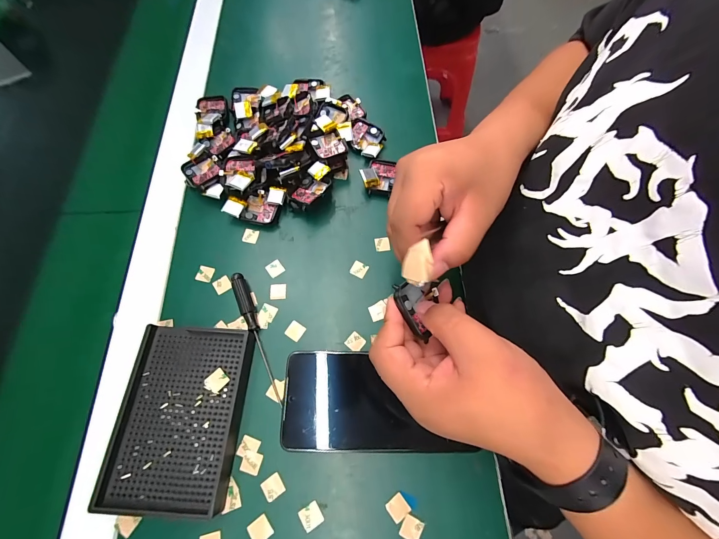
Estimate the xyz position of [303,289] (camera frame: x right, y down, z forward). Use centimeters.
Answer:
(-5.6, 2.0, 31.2)

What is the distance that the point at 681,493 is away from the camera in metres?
0.163

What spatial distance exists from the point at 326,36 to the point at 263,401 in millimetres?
498

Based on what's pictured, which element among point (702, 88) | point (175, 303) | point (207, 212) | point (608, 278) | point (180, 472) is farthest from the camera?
point (207, 212)

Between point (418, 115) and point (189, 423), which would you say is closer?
point (189, 423)

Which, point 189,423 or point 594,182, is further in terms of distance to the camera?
point 189,423

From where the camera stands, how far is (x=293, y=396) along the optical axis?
0.262 metres

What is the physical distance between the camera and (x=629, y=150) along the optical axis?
183mm

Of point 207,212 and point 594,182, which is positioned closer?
point 594,182

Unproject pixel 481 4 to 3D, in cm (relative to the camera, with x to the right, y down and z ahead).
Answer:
(32.4, -70.6, 82.9)

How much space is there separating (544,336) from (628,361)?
2.20 inches

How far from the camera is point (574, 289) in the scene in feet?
0.719

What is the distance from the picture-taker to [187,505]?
0.231 m

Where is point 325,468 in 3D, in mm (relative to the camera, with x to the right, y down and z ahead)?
(-28, 164, 257)

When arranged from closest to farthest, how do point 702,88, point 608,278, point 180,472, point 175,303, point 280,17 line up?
1. point 702,88
2. point 608,278
3. point 180,472
4. point 175,303
5. point 280,17

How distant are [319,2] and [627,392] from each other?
62.3cm

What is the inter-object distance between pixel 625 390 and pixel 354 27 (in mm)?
550

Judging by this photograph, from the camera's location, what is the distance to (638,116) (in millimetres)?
181

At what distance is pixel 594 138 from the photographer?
0.205 m

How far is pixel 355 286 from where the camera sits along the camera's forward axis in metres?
0.314

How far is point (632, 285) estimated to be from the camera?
0.589 ft

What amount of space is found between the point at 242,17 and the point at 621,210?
0.557 meters
